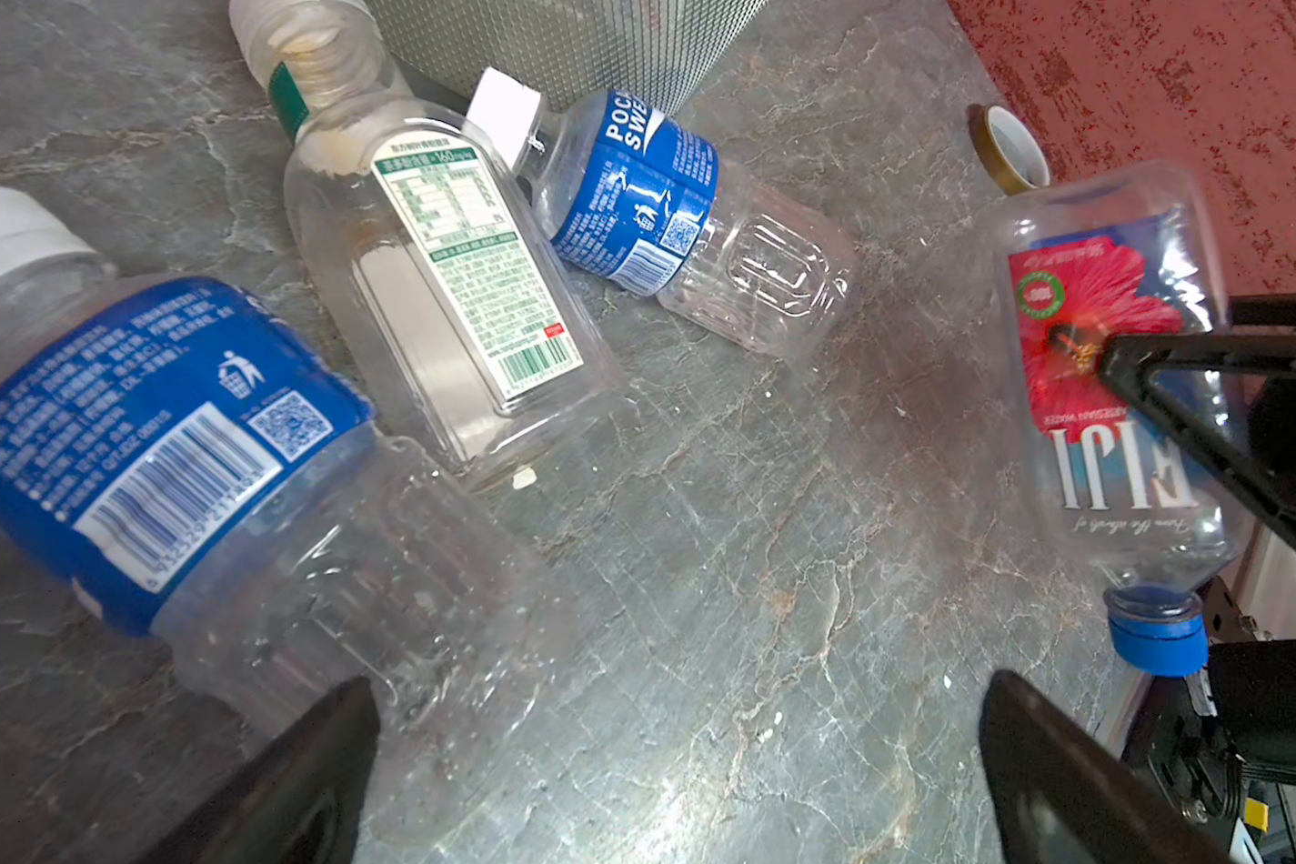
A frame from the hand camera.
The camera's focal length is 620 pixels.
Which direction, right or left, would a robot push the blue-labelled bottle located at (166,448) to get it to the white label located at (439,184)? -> right
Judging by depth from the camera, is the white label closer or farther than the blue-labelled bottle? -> farther
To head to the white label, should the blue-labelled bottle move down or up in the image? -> up
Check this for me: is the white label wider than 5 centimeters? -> nope
